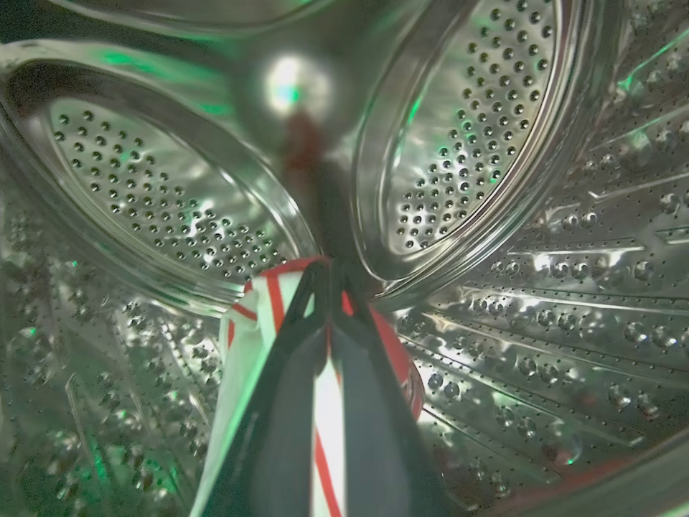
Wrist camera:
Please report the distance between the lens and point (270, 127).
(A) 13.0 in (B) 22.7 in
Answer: A
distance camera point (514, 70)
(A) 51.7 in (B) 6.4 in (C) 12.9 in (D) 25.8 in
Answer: C
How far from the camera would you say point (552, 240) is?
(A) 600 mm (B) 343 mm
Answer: B
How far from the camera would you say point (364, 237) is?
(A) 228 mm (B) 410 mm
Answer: B
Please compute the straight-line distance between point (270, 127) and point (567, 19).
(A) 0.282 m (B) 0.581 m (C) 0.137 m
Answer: A
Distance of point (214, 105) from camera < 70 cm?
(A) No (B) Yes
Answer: B
